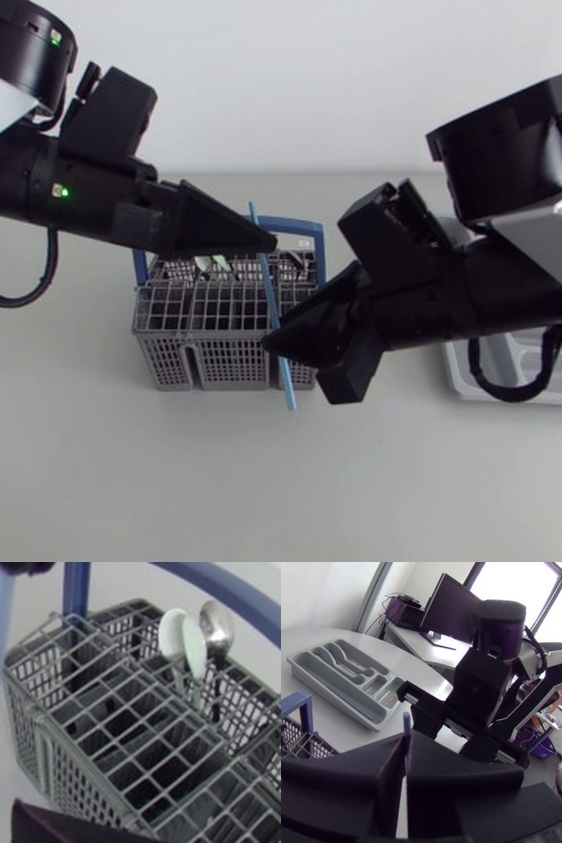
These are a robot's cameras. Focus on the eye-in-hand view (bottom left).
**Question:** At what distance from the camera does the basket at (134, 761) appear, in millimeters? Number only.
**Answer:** 232

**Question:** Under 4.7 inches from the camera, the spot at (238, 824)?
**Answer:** no

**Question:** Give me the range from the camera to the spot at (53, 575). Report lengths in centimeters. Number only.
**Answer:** 61.0

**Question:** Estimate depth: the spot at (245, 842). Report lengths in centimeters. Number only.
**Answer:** 20.4

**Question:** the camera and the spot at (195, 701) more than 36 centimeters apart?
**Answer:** no

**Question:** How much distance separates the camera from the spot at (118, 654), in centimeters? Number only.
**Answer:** 29.0

